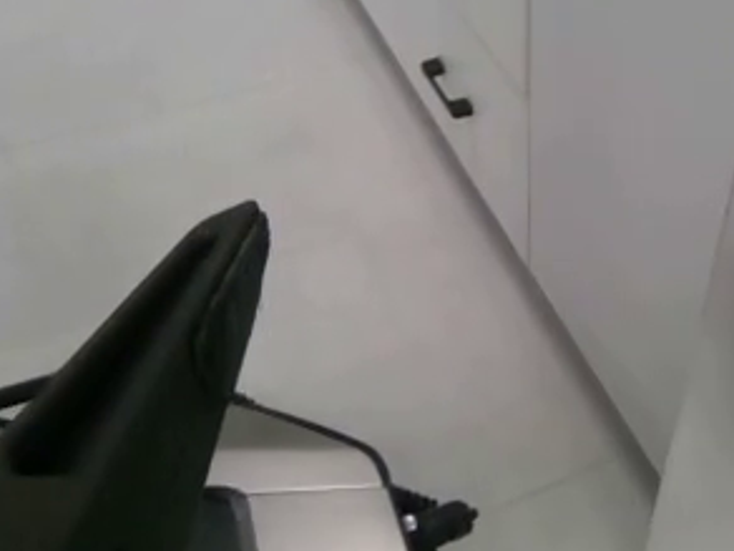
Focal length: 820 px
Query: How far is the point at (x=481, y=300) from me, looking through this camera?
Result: The point at (x=481, y=300) lies at roughly 94.7 cm from the camera.
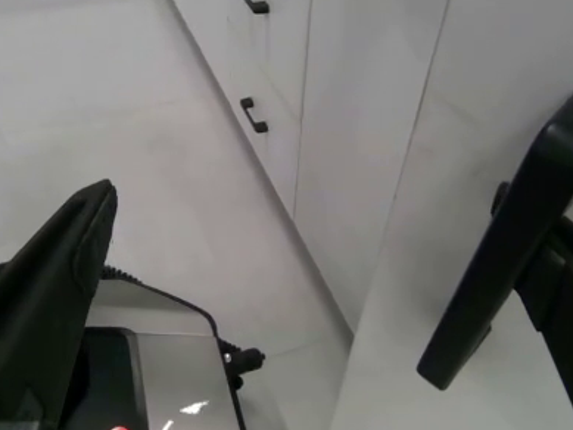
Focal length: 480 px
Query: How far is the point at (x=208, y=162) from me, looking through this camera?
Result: The point at (x=208, y=162) lies at roughly 114.5 cm from the camera.
